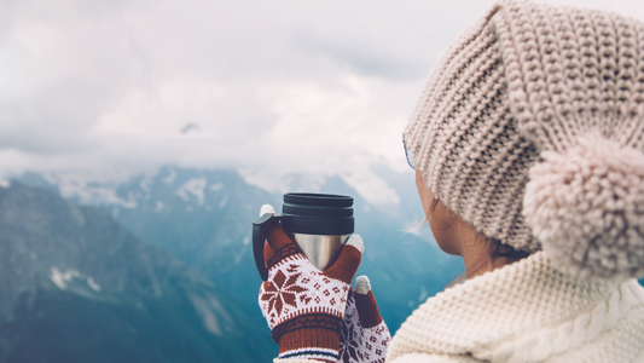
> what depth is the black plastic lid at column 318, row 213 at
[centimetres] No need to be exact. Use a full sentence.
Along the camera's viewing axis, the black plastic lid at column 318, row 213 is 45cm out.
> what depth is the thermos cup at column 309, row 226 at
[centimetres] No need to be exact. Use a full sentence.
Along the camera's viewing axis, the thermos cup at column 309, row 226 is 45cm out.
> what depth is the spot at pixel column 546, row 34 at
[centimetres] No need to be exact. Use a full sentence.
Along the camera's viewing axis, the spot at pixel column 546, row 34 is 28cm out.
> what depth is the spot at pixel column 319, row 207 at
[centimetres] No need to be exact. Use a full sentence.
Along the camera's viewing axis, the spot at pixel column 319, row 207 is 45cm out.
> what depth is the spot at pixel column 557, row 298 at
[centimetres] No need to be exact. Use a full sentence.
Along the camera's viewing axis, the spot at pixel column 557, row 298 is 30cm out.
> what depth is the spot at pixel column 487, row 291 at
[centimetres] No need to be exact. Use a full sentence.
Along the camera's viewing axis, the spot at pixel column 487, row 291 is 31cm out.
